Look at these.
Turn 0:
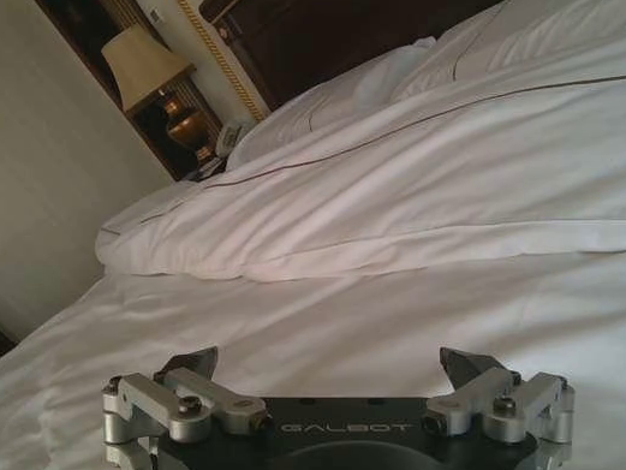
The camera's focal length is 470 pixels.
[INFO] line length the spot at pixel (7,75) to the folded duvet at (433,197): 3.48 meters
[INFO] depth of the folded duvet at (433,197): 0.52 meters
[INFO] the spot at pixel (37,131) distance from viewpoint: 3.17 meters
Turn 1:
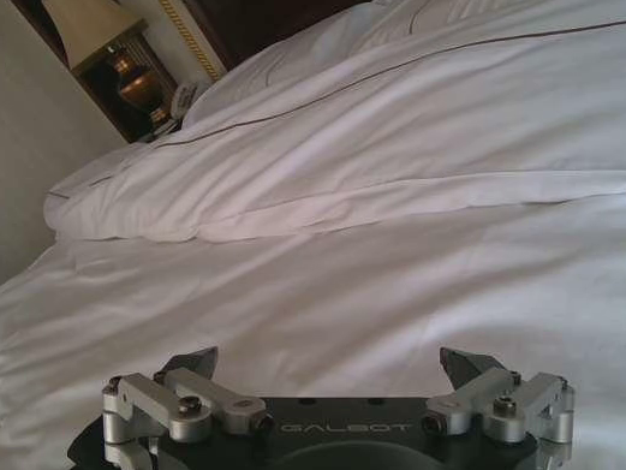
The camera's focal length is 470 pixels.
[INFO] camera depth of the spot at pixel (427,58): 0.55 meters
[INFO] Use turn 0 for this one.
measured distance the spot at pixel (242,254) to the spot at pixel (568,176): 0.50 meters
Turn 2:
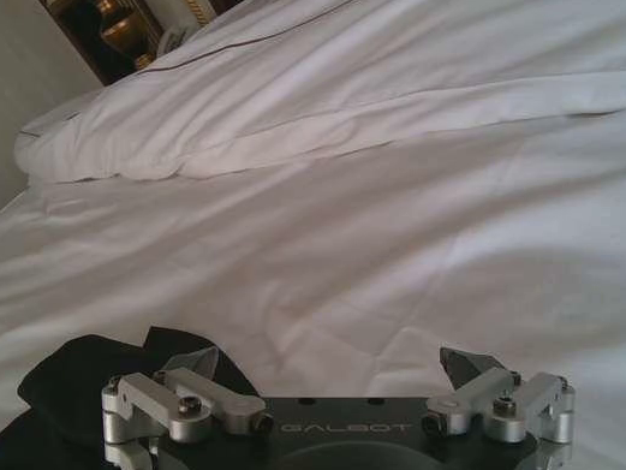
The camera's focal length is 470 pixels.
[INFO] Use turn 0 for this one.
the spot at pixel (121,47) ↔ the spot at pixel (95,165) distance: 1.38 meters
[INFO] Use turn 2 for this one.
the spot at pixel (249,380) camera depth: 0.33 meters
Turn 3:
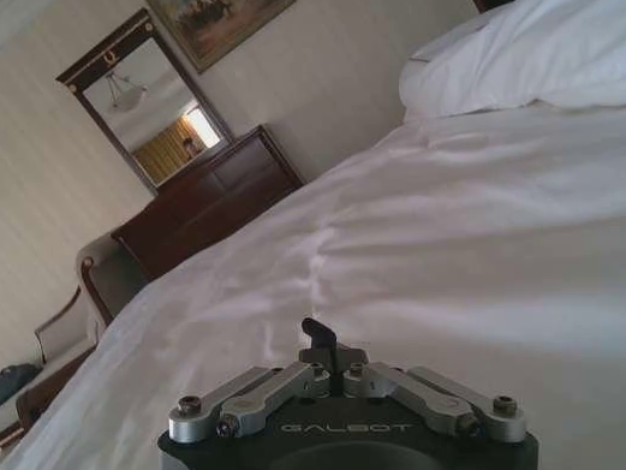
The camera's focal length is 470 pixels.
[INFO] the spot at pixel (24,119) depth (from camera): 3.17 meters
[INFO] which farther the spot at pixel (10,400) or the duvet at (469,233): the spot at pixel (10,400)
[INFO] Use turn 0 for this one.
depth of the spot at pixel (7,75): 3.08 meters
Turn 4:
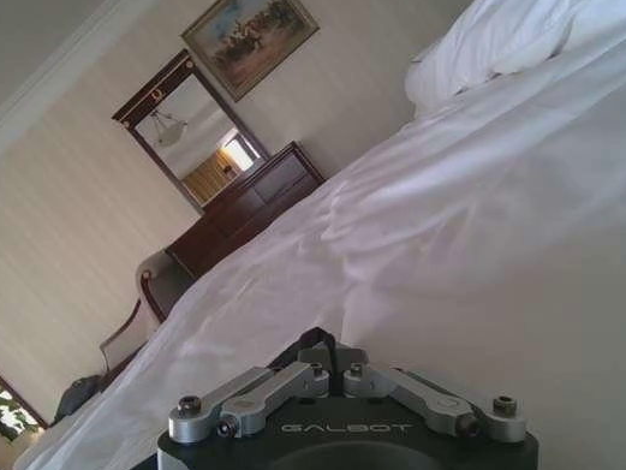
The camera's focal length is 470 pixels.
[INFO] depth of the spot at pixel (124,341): 3.73 meters
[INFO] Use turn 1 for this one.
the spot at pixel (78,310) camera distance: 0.80 meters
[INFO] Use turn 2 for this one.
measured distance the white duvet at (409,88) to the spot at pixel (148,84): 0.52 meters
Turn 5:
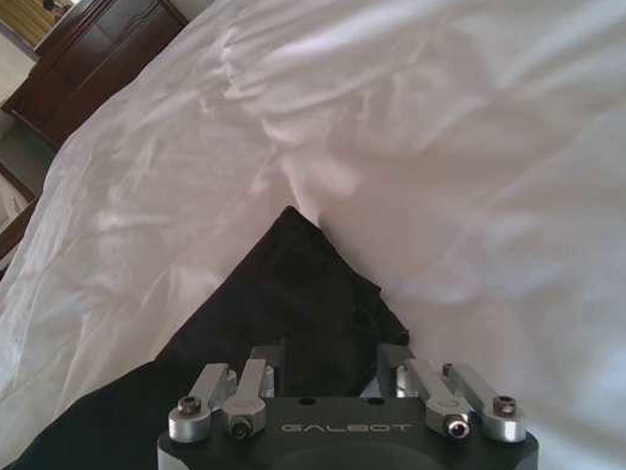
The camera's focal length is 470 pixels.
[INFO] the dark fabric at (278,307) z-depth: 0.31 meters
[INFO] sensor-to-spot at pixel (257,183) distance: 0.48 meters
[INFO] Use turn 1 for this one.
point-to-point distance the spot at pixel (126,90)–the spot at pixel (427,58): 2.10 meters
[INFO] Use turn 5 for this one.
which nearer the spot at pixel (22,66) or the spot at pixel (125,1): the spot at pixel (125,1)
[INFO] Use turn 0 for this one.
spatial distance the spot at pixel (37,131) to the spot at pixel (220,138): 1.67 meters
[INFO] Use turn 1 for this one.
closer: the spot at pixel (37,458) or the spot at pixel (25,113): the spot at pixel (37,458)
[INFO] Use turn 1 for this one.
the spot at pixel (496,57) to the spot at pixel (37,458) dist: 0.70 meters
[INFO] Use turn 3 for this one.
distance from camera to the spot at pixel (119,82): 3.10 meters
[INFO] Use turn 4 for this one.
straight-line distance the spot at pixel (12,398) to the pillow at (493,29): 4.65 meters
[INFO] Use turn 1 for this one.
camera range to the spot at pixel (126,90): 2.30 meters
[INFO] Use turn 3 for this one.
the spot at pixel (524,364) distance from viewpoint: 0.26 meters
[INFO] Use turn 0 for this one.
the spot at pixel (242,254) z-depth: 0.77 meters
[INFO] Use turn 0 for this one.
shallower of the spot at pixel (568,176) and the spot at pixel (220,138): the spot at pixel (568,176)
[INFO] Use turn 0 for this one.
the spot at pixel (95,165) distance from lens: 3.37 meters
